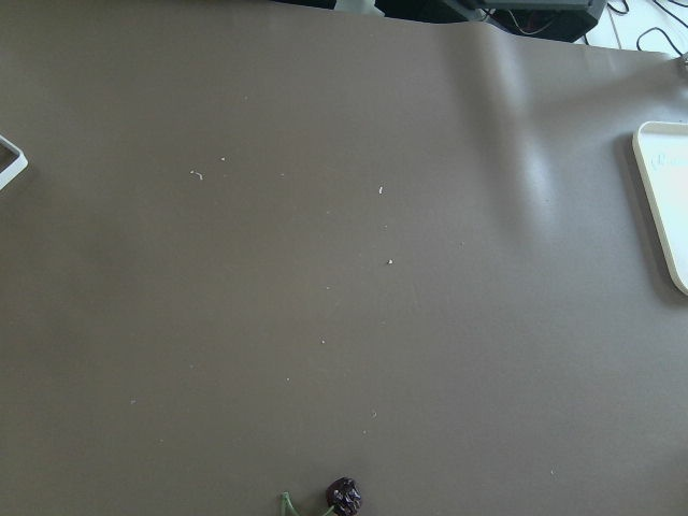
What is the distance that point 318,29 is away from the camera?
506 mm

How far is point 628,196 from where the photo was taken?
1.877 feet

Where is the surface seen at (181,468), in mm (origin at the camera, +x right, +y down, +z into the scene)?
(-117, 149, 359)

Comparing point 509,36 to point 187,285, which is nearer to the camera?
point 187,285

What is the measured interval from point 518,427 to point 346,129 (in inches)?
12.53

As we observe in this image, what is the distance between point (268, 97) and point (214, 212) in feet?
0.417

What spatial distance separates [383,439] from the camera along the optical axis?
0.409m

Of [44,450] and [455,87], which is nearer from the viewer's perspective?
[44,450]

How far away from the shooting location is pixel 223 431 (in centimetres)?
37.4

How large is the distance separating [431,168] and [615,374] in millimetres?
275

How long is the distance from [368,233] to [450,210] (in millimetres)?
94

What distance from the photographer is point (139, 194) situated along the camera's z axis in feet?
1.331

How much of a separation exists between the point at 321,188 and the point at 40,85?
0.805ft

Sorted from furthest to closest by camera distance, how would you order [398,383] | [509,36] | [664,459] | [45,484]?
[509,36] → [664,459] → [398,383] → [45,484]

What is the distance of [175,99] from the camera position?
17.27 inches

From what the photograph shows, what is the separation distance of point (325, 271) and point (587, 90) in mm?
411

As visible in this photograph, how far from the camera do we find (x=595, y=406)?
479 mm

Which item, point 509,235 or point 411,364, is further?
point 509,235

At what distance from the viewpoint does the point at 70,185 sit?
15.42 inches

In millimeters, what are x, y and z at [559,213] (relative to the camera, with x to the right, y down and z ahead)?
(229, -51, 534)

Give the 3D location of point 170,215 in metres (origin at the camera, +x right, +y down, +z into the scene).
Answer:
(-0.142, -0.037, 0.408)

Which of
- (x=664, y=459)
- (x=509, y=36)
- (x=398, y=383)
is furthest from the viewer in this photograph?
(x=509, y=36)

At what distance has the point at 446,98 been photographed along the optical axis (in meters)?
0.531
